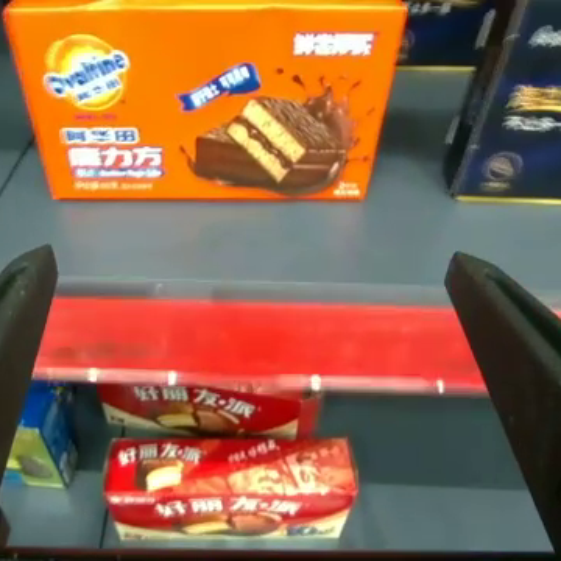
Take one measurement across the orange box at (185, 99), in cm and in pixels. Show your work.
Physical span ≈ 17.3 cm
Endpoints: (25, 99), (387, 99)
Apparent span = 387 - 25 = 362 px
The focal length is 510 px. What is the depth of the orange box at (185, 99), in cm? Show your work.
Distance from the camera = focal length * physical span / apparent span = 510 * 17.3 / 362 = 24.4 cm
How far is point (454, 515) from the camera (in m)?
0.549
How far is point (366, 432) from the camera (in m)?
0.610
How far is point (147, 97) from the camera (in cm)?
24.4
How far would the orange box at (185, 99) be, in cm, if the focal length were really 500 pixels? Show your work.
Distance from the camera = focal length * physical span / apparent span = 500 * 17.3 / 362 = 23.9 cm
